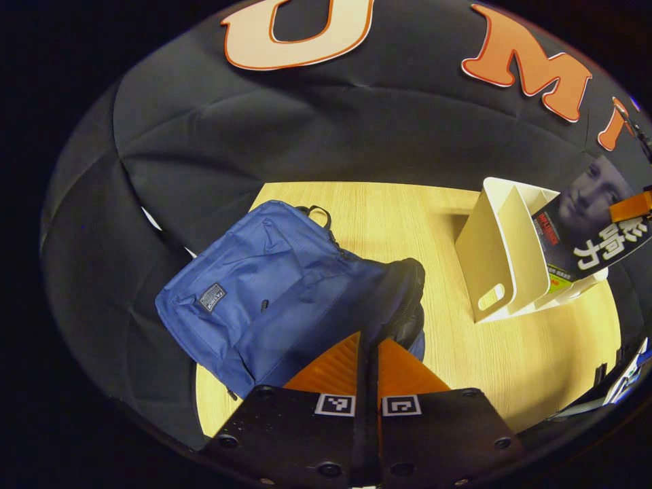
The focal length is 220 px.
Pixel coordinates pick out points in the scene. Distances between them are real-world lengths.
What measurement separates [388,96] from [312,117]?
160 millimetres

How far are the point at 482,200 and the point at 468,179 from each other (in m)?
0.234

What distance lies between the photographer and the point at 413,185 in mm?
552

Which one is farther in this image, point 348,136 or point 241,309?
point 348,136

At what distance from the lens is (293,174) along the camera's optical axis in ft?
1.817

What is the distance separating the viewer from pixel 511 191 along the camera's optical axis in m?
0.292

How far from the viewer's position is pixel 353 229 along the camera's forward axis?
0.482m

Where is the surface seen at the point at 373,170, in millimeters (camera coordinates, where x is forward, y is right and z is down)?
(515, 114, -215)

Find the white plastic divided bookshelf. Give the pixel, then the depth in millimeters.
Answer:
[506,252], 237 millimeters

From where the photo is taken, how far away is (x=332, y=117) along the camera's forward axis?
378 millimetres

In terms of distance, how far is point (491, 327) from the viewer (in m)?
0.295

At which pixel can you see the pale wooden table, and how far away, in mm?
[527, 352], 236 mm

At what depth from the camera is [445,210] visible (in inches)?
19.30

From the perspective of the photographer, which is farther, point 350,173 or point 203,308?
point 350,173

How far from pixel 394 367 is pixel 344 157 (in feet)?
1.640

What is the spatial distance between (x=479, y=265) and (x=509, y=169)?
361mm

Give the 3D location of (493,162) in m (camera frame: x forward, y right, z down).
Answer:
(0.395, 0.414, -0.248)

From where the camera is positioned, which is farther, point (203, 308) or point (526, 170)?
point (526, 170)

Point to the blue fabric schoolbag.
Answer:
[269, 285]

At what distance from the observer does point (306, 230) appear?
337 mm
